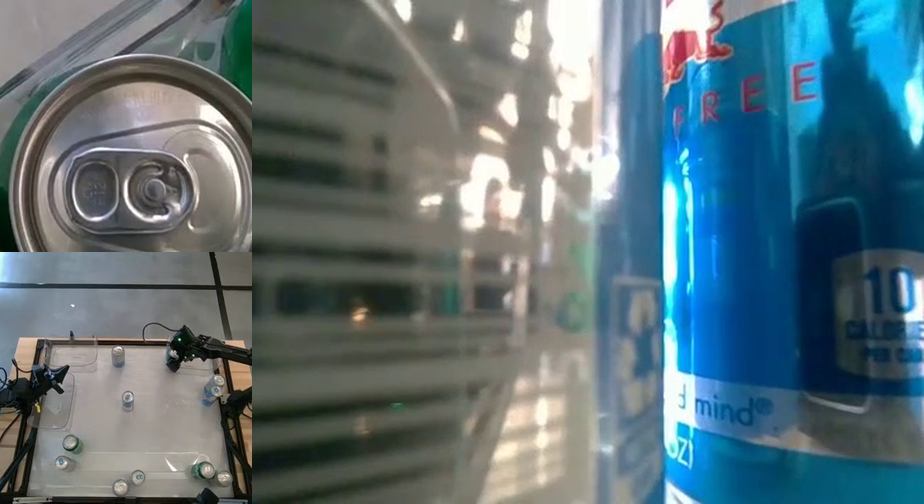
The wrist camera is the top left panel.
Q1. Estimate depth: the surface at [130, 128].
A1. Approximately 8.8 centimetres.

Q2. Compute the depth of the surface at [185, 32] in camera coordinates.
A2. That's 23.2 centimetres.

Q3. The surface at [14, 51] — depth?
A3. Depth: 21.3 centimetres.

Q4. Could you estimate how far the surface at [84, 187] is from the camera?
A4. Looks like 8.6 centimetres.

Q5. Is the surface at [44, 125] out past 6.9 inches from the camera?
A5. No.

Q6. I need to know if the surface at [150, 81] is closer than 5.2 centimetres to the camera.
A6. No.

